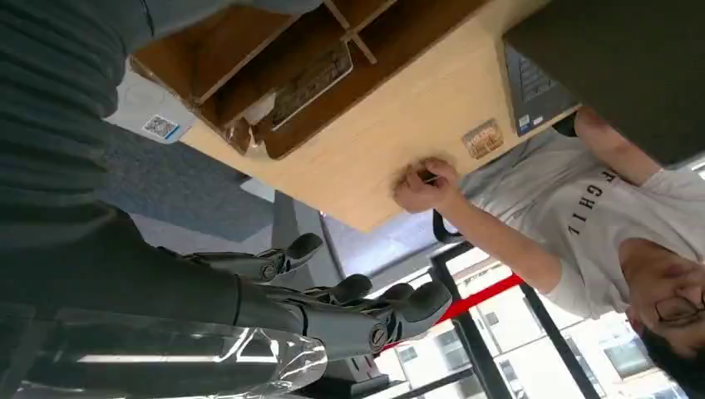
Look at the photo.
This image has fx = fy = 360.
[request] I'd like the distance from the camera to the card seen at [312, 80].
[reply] approximately 20.6cm
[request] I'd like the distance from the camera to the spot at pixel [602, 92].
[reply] approximately 29.5cm
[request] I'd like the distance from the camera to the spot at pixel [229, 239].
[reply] approximately 209.4cm
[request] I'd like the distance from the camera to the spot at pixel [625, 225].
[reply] approximately 73.3cm
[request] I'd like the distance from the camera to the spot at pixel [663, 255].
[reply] approximately 67.3cm
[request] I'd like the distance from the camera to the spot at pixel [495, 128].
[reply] approximately 58.6cm
